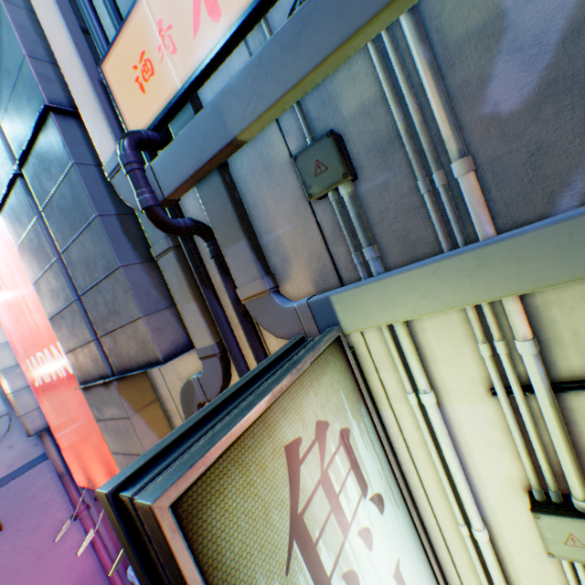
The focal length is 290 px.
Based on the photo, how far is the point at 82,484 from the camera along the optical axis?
5.98 meters

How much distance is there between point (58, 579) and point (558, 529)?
29.0 ft

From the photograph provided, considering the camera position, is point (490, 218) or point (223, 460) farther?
point (490, 218)

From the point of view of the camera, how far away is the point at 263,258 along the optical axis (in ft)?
7.43

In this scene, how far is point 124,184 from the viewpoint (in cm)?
247

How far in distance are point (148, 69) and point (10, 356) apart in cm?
679

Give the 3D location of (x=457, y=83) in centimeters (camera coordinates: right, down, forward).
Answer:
(85, -107, 150)

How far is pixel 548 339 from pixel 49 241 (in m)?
4.56

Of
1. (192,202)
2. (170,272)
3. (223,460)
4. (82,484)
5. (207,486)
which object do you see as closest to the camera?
(207,486)

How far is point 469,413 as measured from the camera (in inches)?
75.0

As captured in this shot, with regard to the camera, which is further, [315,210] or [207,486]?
[315,210]

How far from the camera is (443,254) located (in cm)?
159

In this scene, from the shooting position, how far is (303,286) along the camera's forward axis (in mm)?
2293

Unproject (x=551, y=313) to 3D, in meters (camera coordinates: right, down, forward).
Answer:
(1.37, 0.11, 1.55)

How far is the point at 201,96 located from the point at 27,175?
231 centimetres

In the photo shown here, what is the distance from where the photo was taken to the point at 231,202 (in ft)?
7.11

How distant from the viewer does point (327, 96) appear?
1.83 m

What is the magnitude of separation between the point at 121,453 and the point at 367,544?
3673 millimetres

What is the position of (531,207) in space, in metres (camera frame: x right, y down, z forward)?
(1.21, -0.43, 1.48)

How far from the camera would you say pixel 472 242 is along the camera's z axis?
5.41ft

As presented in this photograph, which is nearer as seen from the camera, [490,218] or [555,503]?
[490,218]

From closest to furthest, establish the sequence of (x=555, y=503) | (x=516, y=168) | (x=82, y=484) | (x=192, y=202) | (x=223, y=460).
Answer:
(x=223, y=460)
(x=516, y=168)
(x=555, y=503)
(x=192, y=202)
(x=82, y=484)

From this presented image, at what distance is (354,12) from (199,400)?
3.33m
